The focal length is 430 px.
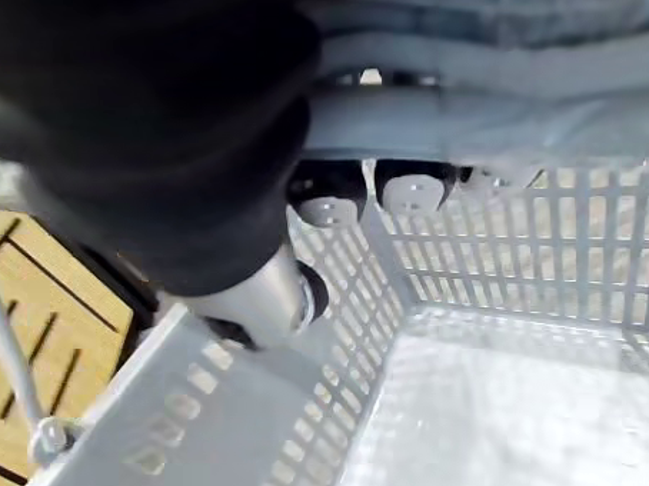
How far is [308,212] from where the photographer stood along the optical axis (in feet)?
0.343

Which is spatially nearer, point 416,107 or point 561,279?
point 416,107

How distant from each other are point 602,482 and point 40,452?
11.49 inches

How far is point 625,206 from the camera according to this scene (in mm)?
233

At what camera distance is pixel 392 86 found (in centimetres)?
7.0

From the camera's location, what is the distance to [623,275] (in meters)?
0.266

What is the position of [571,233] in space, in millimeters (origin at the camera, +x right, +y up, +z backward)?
(153, 6, -263)

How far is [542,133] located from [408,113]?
0.067 feet

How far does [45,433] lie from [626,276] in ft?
1.015

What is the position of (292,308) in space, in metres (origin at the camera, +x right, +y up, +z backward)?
(-0.008, -0.015, -0.104)

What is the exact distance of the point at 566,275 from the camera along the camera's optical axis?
0.287 m

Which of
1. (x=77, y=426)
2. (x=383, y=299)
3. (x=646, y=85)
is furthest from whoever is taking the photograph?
(x=383, y=299)

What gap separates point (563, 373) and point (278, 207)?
0.958 ft

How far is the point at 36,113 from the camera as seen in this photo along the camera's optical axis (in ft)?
0.169

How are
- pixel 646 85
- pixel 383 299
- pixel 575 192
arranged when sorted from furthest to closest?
pixel 383 299
pixel 575 192
pixel 646 85

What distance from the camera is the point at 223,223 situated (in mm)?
68

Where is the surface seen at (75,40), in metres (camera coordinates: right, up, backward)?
(-0.026, 0.021, -0.045)

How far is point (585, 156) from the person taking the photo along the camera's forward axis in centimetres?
6.2

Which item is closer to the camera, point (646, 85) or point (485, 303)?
point (646, 85)

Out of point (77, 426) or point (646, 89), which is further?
point (77, 426)

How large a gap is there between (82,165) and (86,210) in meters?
0.010

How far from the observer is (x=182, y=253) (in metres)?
0.072

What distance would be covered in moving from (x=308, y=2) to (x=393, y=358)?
0.322 m
